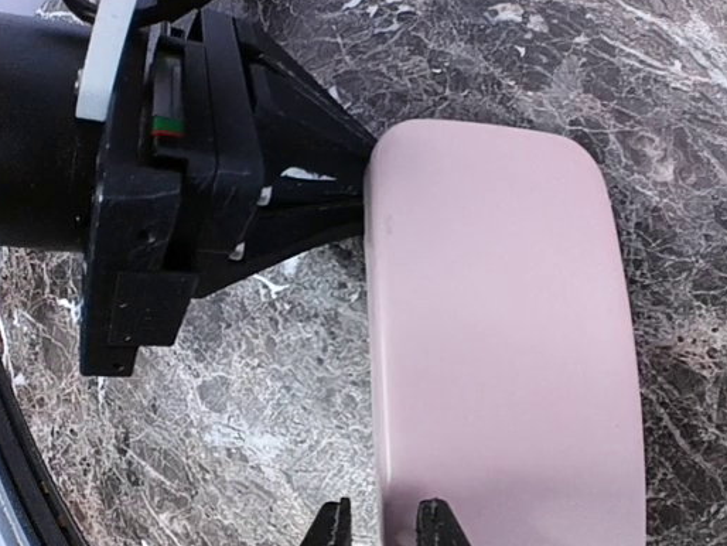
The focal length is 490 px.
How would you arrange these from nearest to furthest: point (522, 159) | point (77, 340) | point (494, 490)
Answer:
1. point (494, 490)
2. point (522, 159)
3. point (77, 340)

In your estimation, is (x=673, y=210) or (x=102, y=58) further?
(x=673, y=210)

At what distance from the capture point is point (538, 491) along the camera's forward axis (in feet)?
0.322

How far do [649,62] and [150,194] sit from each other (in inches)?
7.00

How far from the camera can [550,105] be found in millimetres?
163

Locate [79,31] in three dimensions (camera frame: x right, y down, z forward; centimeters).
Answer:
(-6.4, -5.4, 8.7)

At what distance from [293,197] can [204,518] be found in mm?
140

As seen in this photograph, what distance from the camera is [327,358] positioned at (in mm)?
175

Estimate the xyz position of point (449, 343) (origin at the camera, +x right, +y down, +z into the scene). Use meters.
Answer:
(0.019, 0.016, 0.109)

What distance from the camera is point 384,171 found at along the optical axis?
0.401 ft

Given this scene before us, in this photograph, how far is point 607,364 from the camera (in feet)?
0.359

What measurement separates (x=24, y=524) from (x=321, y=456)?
0.228 metres

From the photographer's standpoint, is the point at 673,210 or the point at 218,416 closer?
the point at 673,210

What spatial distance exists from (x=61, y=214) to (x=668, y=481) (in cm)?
18.1

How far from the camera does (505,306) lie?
11.2 centimetres

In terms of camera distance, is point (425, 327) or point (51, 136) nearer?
point (51, 136)

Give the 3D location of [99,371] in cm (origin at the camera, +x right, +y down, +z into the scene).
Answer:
(-6.1, 2.3, 10.0)

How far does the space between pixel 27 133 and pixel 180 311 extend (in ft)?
0.159

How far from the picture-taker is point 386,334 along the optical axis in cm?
10.9

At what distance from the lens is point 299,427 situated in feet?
0.566

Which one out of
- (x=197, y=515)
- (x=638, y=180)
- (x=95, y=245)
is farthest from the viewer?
(x=197, y=515)

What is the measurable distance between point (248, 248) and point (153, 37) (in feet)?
0.207

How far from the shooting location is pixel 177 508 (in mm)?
186
